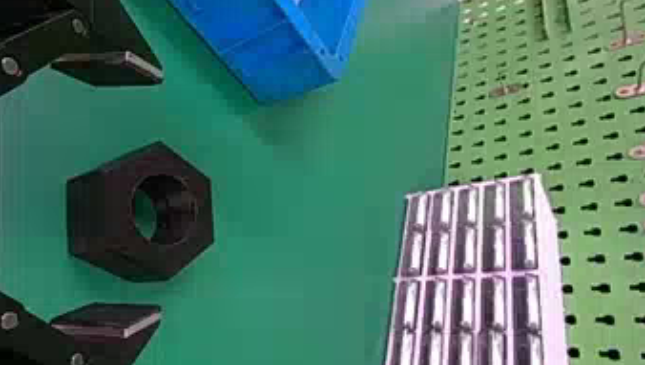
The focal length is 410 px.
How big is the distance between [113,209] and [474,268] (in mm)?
488

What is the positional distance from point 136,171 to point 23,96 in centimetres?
8.5

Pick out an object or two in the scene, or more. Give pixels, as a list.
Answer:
- nut [140, 211]

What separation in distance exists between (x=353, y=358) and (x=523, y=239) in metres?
0.286

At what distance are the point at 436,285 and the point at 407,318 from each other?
0.064m

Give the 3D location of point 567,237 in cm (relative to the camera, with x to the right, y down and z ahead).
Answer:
(42.2, 9.5, 68.1)

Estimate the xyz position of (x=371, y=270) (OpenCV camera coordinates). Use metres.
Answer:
(0.072, 0.129, 0.599)

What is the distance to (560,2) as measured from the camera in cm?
103.1

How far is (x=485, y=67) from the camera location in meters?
1.048

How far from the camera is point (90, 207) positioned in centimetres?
26.4

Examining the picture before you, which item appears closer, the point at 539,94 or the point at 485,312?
the point at 485,312

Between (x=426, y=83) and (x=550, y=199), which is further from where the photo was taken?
(x=426, y=83)

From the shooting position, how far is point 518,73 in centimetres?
97.2

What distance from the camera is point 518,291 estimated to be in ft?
1.736

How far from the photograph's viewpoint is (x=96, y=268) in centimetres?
29.2

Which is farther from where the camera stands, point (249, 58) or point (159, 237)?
point (249, 58)

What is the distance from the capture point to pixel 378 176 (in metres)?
0.663

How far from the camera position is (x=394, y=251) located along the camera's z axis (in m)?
0.668
